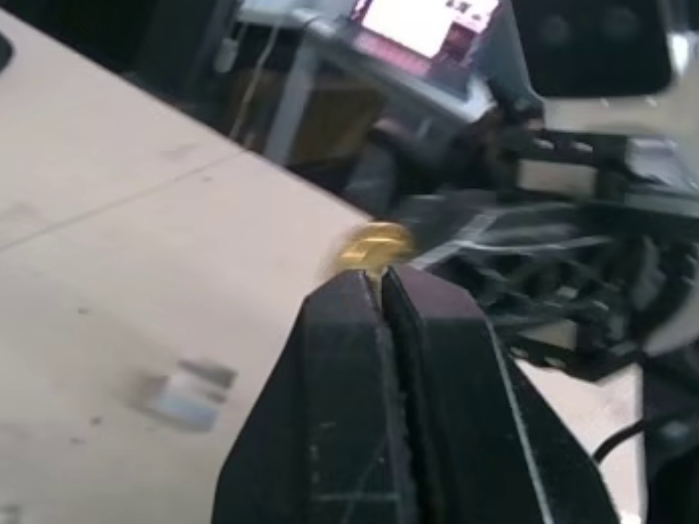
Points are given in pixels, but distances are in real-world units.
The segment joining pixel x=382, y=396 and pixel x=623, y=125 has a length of 146 millimeters.
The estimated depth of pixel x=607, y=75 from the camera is 187 millimeters.
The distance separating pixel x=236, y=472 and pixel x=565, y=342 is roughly 119 millimeters.
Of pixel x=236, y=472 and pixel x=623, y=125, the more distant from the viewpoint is pixel x=623, y=125.
